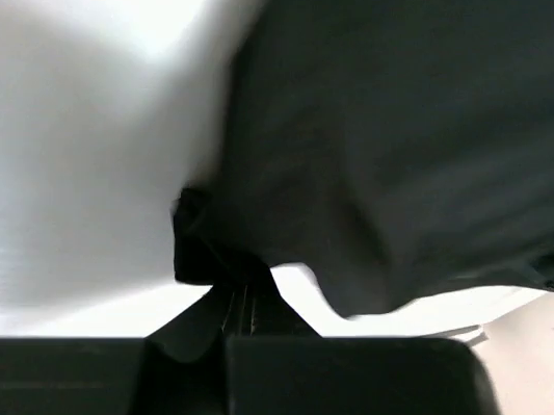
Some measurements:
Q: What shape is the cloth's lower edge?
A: Wavy and uneven
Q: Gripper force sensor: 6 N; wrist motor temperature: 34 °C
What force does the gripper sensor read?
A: 6 N
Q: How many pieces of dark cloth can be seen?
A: There is one piece of dark cloth.
Q: Is the surface at (58, 343) or the point at (407, 139) the nearer one? Tell me briefly.
A: The surface at (58, 343) is the nearer one.
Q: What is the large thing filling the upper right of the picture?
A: It is a piece of dark, loosely draped fabric.
